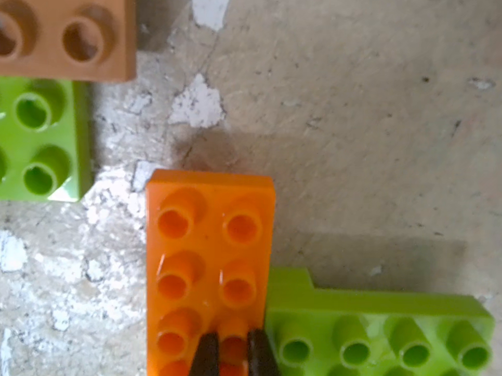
(1) If the lime brick located at (395, 352) were pushed to the left in the image, would it end up nearer the photo's centre?
Solution: yes
(2) Cropping slivers off the image's upper edge, which object is lost sooner, the lime-green brick located at (17, 120) or the lime brick located at (395, 352)?
Solution: the lime-green brick
(3) Going to the lime brick located at (395, 352) and then back again, does the gripper move leftward first, in the camera's view?
Solution: no
(4) After rotating the image 180 degrees, would the lime-green brick located at (17, 120) be shown lower than the lime brick located at (395, 352)?
Solution: yes
